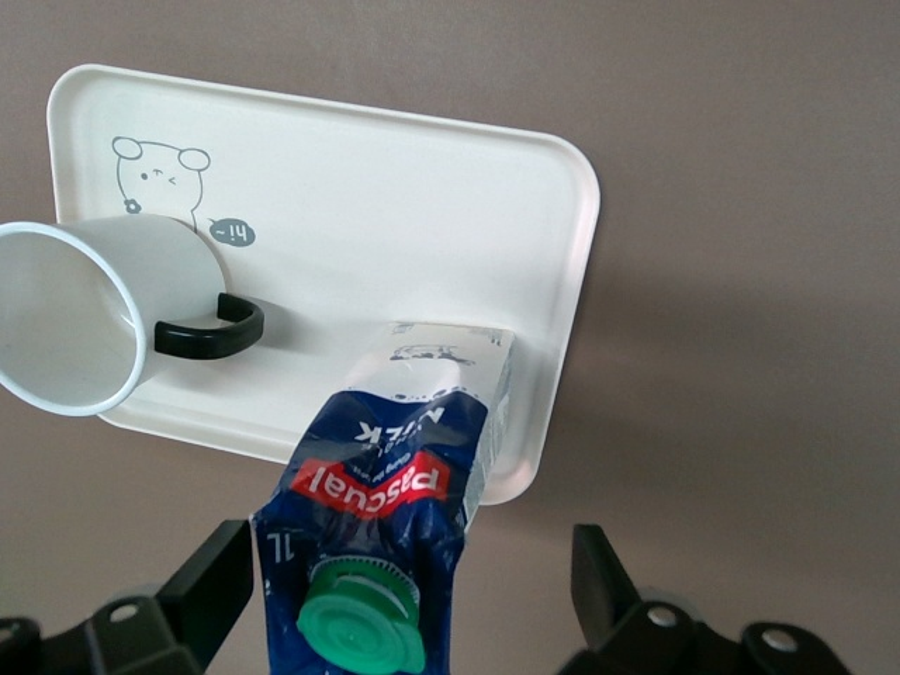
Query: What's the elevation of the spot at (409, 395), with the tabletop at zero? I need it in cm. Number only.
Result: 10.6
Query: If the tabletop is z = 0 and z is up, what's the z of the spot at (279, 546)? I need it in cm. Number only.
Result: 18.6
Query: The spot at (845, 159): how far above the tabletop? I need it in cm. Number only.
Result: 0.0
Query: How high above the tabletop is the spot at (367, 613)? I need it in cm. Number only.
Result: 19.7
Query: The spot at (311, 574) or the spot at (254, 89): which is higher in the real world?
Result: spot at (311, 574)
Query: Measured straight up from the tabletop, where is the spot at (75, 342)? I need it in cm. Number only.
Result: 4.7
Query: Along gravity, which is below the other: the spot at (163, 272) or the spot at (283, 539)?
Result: spot at (163, 272)
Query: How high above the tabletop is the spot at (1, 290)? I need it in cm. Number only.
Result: 7.3
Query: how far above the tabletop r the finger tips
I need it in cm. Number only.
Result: 16.6
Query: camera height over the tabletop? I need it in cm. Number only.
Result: 30.0
